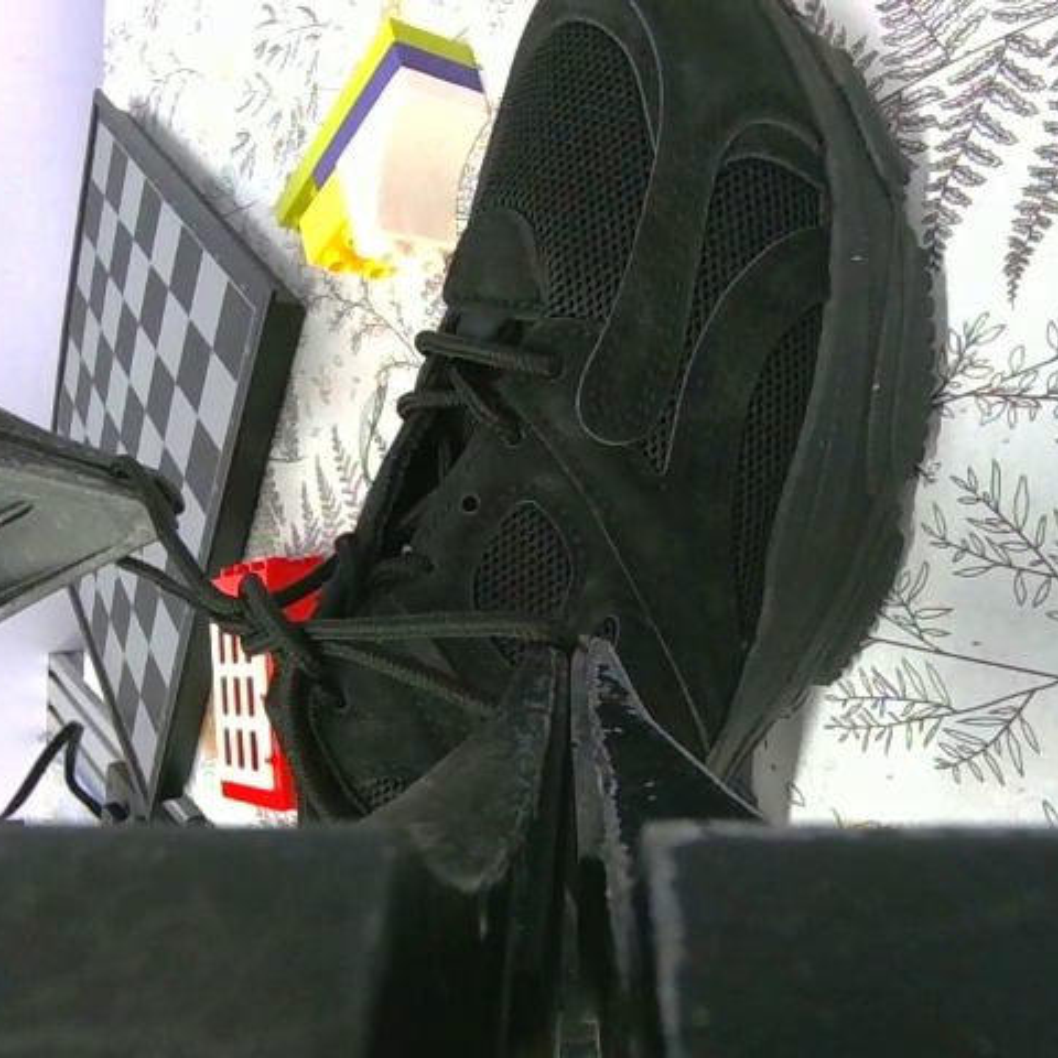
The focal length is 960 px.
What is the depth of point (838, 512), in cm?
18.8
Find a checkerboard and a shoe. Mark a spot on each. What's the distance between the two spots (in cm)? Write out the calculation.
Checkerboard: at (181, 325), depth ≈ 47.5 cm
Shoe: at (642, 486), depth ≈ 17.9 cm
Offset across the image ≈ 23.1 cm
Depth offset = 47.5 − 17.9 = 29.6 cm
Total distance = √(offset across the image² + depth offset²) = √(23.1² + 29.6²) = 37.5 cm
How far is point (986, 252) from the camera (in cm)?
19.0
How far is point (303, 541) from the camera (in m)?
0.424
